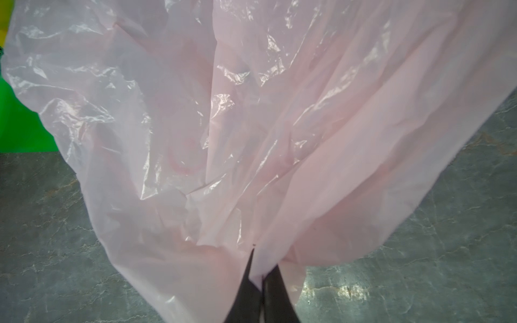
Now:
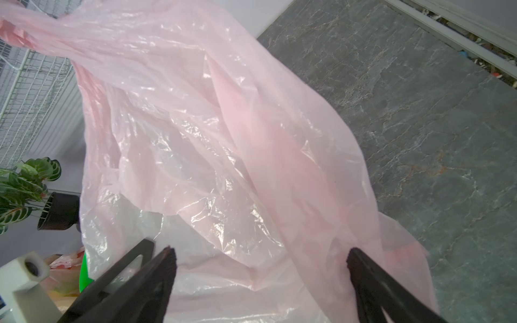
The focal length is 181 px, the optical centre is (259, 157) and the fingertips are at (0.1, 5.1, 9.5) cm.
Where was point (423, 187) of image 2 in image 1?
[483, 164]
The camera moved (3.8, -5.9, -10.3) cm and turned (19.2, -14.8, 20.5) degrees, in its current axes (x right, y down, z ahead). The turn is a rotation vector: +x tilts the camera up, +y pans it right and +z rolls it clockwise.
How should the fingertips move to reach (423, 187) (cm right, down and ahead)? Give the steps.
Match in image 1: (483, 164)
Lens distortion: small
Without the rotation = (483, 164) rotated by (-19.2, 14.8, -20.5) degrees = (648, 112)
Disparity in x = 648 - 423 = 225 px
Pixels from centre = 648 - 259 = 389 px
Depth = (focal length * move right - pixels from centre * move ahead) / disparity = (181 * 3.8 - 389 * (-10.3)) / 225 = (687.8 - (-4006.7)) / 225 = 4694.5 / 225 = 20.9 cm
Right of the camera ≈ 18.9 cm
Down from the camera ≈ 3.3 cm
Offset = (right, down, depth) - fingertips = (18.9, 3.3, 20.9) - (0.1, 5.1, 9.5) = (18.8, -1.8, 11.4) cm
Between the fingers? no
